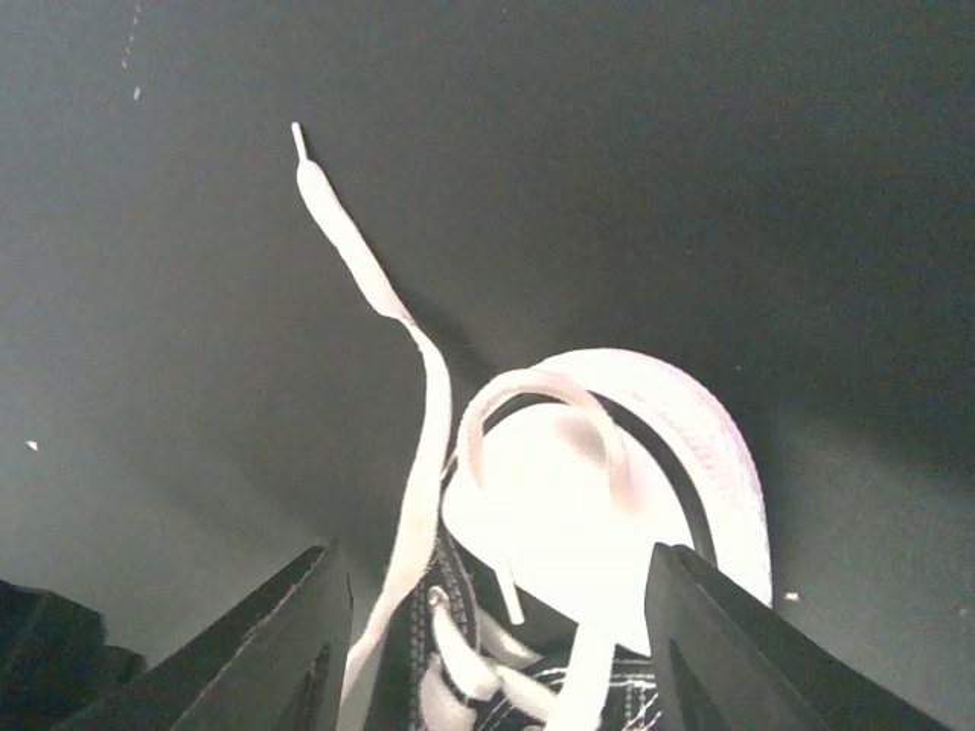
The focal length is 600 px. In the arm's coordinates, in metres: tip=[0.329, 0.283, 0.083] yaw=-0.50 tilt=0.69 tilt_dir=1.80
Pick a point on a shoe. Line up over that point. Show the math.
Shoe: at (512, 593)
Going straight down, the gripper lands at: (580, 528)
Gap right in the image ≈ -0.016 m
Gap up in the image ≈ -0.016 m
Image right, in the arm's axes = (cos(yaw), sin(yaw)) = (cos(-0.50), sin(-0.50)) = (0.878, -0.479)
Image up, in the arm's axes = (-sin(yaw), cos(yaw)) = (0.479, 0.878)
Move = gap right * image right + gap up * image up = -0.016 * (0.878, -0.479) + (-0.016) * (0.479, 0.878) = (-0.022, -0.006) m
Target = tip + move = (0.329, 0.283) + (-0.022, -0.006) = (0.307, 0.277) m
Length of the move = sqrt((-0.022)^2 + (-0.006)^2) = 0.023 m
Lined up already (within 0.02 m)? 0.023 >= 0.02, so no
